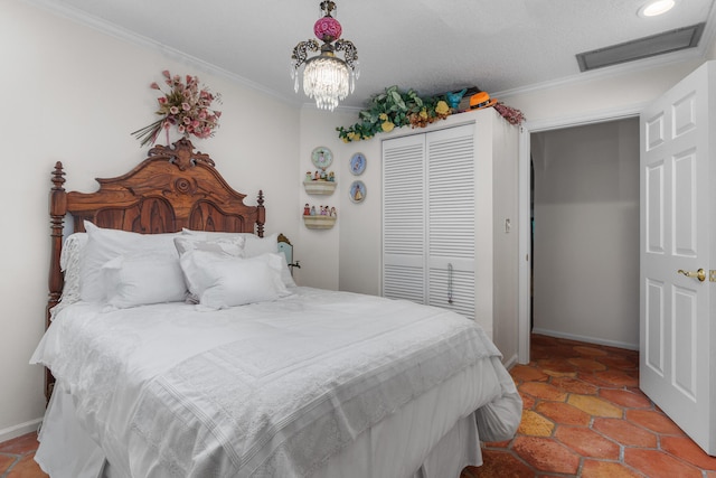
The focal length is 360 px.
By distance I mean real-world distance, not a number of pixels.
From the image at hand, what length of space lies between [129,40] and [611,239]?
4.73 m

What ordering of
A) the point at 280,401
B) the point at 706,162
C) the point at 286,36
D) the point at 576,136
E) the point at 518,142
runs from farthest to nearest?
the point at 576,136, the point at 518,142, the point at 286,36, the point at 706,162, the point at 280,401

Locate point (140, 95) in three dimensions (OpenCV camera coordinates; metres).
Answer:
(-1.58, -1.04, 2.62)

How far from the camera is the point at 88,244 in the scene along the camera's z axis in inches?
83.7

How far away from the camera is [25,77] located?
6.95 feet

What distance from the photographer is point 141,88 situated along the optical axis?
8.60 feet

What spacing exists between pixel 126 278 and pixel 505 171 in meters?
2.91

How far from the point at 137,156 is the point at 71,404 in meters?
1.66

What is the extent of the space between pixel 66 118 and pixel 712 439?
13.7 feet

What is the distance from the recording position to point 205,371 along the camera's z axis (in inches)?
44.1

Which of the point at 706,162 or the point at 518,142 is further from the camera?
the point at 518,142

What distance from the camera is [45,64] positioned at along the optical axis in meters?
2.19

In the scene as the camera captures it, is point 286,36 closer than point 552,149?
Yes

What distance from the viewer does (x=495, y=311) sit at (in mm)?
2963

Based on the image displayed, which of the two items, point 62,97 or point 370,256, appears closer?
point 62,97

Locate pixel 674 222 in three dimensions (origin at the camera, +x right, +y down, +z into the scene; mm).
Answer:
(2023, -107, 2311)

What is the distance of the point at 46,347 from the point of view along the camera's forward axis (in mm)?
1920

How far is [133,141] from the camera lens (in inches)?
102

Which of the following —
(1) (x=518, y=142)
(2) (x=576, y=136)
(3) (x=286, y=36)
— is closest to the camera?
(3) (x=286, y=36)

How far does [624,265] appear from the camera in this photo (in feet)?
12.4

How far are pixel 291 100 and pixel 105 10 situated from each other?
1.68m

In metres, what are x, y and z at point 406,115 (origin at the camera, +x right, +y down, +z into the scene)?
(0.46, -1.15, 3.38)

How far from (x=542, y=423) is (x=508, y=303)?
3.77ft
